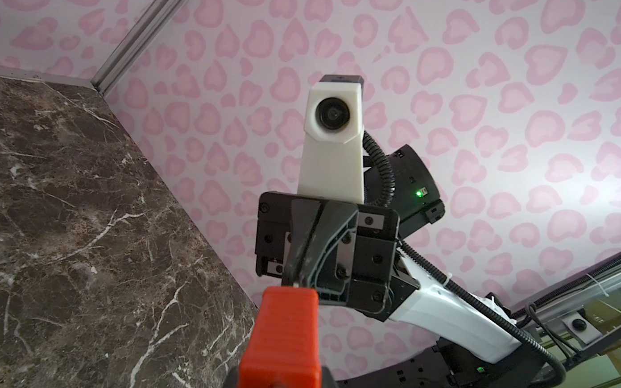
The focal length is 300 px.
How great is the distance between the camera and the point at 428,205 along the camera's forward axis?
28.5cm

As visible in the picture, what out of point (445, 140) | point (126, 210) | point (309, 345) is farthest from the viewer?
point (445, 140)

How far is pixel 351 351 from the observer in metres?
0.822

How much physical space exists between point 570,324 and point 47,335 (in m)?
0.967

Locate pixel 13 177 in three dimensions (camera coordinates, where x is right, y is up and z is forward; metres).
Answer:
(-0.422, 0.023, 0.382)

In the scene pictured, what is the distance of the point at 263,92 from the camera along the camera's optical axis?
70.8 cm

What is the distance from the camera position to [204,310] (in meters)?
0.564

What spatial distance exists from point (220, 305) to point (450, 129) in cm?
61.4

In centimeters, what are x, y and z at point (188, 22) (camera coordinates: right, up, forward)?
(-28.5, 36.7, 68.5)

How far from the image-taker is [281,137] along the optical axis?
72.6 cm

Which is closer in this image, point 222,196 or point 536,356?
point 536,356

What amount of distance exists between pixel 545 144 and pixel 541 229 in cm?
17.3

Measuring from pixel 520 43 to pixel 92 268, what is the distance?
86.2 cm

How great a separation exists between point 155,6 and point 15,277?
0.587 metres

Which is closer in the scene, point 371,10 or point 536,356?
point 536,356

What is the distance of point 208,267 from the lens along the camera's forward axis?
2.127 ft

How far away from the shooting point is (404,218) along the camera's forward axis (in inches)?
11.39

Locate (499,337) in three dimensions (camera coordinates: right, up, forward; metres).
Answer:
(0.218, -0.158, 0.368)

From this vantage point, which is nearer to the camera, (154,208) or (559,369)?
(559,369)

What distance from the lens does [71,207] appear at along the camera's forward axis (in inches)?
17.09

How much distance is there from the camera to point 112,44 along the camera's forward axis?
0.656 metres

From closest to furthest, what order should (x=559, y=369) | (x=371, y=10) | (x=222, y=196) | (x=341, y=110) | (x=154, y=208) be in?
(x=341, y=110), (x=559, y=369), (x=154, y=208), (x=371, y=10), (x=222, y=196)

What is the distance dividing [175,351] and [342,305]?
1.278ft
